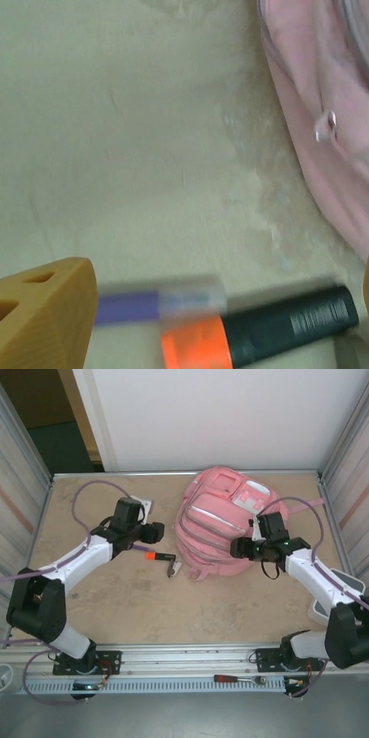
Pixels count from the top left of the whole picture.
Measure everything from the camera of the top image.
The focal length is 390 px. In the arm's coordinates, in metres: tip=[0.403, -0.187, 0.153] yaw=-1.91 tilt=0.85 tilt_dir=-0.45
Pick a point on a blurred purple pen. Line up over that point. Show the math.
Blurred purple pen: at (142, 305)
Going straight down, the gripper lands at: (195, 281)
Error right in the picture ~ -0.027 m
Error up in the picture ~ -0.013 m
Picture right, in the arm's axes = (cos(yaw), sin(yaw)) = (cos(-1.91), sin(-1.91)) = (-0.333, -0.943)
Picture up, in the arm's axes = (-sin(yaw), cos(yaw)) = (0.943, -0.333)
Move = error right * picture right + error up * picture up = -0.027 * (-0.333, -0.943) + (-0.013) * (0.943, -0.333) = (-0.003, 0.030) m
New position = tip + move = (0.403, -0.187) + (-0.003, 0.030) = (0.400, -0.157) m
Length of the move = sqrt((-0.003)**2 + 0.030**2) = 0.030 m
Lined up before the move (within 0.02 m)? 0.030 >= 0.02, so no
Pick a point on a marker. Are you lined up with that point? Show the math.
Marker: at (280, 327)
Going straight down, the gripper lands at: (195, 281)
Error right in the picture ~ 0.044 m
Error up in the picture ~ -0.023 m
Picture right, in the arm's axes = (cos(yaw), sin(yaw)) = (cos(-1.91), sin(-1.91)) = (-0.333, -0.943)
Picture up, in the arm's axes = (-sin(yaw), cos(yaw)) = (0.943, -0.333)
Move = error right * picture right + error up * picture up = 0.044 * (-0.333, -0.943) + (-0.023) * (0.943, -0.333) = (-0.036, -0.034) m
New position = tip + move = (0.403, -0.187) + (-0.036, -0.034) = (0.367, -0.221) m
Length of the move = sqrt((-0.036)**2 + (-0.034)**2) = 0.050 m
Lined up (within 0.02 m)? 0.050 >= 0.02, so no
